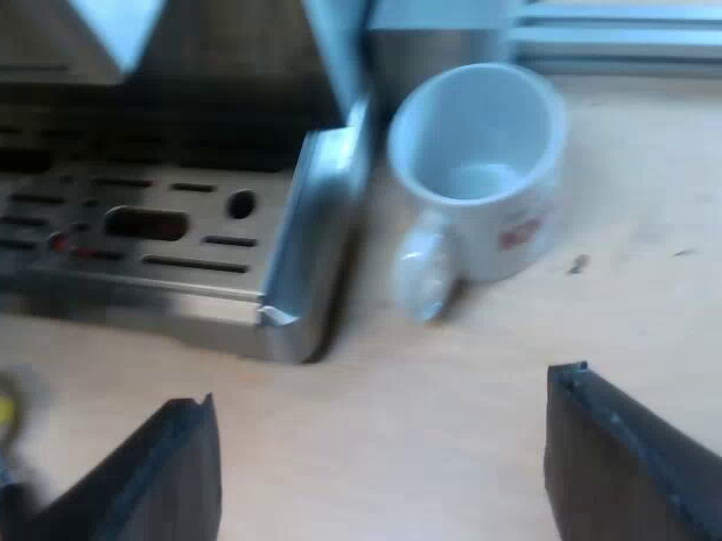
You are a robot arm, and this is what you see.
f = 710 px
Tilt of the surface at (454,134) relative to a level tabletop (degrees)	86
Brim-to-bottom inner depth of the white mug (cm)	8.1
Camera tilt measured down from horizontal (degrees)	62
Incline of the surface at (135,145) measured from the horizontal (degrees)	1
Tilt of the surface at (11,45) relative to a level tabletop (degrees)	87
